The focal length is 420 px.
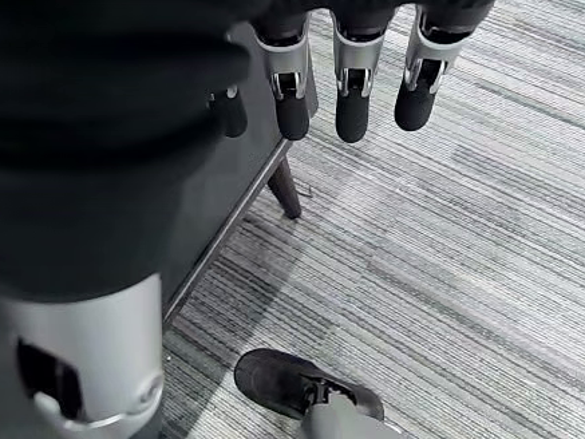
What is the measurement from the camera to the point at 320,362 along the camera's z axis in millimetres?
542

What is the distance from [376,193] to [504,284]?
0.697ft

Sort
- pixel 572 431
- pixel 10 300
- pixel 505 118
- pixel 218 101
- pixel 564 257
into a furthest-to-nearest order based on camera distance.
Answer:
pixel 505 118 → pixel 564 257 → pixel 572 431 → pixel 218 101 → pixel 10 300

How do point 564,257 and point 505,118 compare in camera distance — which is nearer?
point 564,257

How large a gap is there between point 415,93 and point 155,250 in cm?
11.0

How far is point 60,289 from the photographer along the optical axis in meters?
0.065

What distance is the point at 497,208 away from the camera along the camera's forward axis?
580 mm

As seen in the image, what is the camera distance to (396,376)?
52.2 cm

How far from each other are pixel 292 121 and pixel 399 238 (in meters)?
0.445

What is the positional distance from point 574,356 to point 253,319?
1.356 ft

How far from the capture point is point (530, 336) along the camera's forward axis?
1.694ft

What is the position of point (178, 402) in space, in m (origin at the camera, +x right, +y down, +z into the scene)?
(-0.148, 0.240, 0.551)

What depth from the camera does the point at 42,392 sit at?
76 mm

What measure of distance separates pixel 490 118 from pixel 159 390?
65.9 cm

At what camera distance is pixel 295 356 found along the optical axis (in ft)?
1.799

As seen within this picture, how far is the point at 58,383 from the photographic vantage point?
2.91 inches

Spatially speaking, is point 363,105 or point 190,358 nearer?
point 363,105

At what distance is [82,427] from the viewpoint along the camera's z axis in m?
0.079

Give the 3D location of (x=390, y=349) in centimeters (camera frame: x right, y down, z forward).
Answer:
(12.8, 17.0, 53.5)

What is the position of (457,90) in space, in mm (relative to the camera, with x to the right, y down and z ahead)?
(258, -201, 652)

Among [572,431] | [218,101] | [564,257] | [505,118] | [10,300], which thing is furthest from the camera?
[505,118]

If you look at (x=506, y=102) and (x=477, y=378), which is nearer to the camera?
(x=477, y=378)

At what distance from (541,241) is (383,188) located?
8.89 inches
